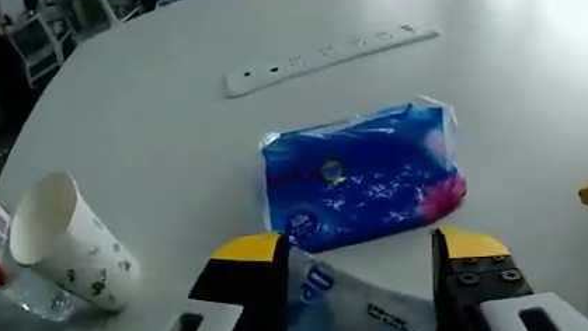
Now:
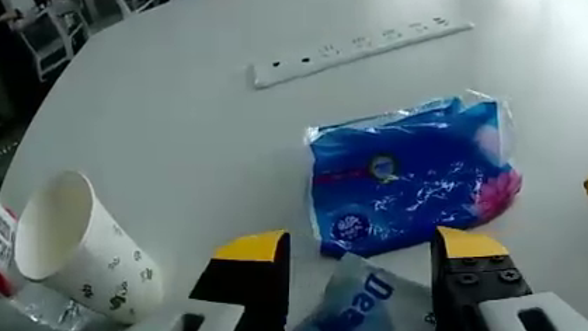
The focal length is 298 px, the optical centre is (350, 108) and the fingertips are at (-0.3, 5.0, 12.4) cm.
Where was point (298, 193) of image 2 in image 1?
[251, 194]
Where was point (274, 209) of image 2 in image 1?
[231, 208]
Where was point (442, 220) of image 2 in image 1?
[391, 220]
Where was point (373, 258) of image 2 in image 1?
[320, 253]
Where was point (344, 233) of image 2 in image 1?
[295, 230]
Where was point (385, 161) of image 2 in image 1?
[334, 165]
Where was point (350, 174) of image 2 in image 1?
[301, 176]
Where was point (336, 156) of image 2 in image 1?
[285, 160]
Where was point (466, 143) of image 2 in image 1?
[413, 148]
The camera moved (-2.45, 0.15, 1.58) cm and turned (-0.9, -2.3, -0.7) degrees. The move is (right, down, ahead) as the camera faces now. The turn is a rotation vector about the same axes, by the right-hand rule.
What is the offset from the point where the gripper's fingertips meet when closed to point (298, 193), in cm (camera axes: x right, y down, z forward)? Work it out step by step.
In image 1: (251, 194)
Lens distortion: too large to triangulate
Estimated depth ≈ 19.1 cm
Right of the camera ≈ -3.5 cm
Down from the camera ≈ 5.7 cm
From the fingertips = (right, down, depth) - fingertips = (-3.5, 5.7, 19.1) - (-0.3, 5.0, 12.4) = (-3.2, 0.7, 6.7) cm
Between the fingers? no
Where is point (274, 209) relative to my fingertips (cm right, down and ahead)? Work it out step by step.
In image 1: (231, 208)
Lens distortion: too large to triangulate
Estimated depth ≈ 18.2 cm
Right of the camera ≈ -5.0 cm
Down from the camera ≈ 6.6 cm
From the fingertips = (right, down, depth) - fingertips = (-5.0, 6.6, 18.2) - (-0.3, 5.0, 12.4) = (-4.7, 1.6, 5.8) cm
Between the fingers? no
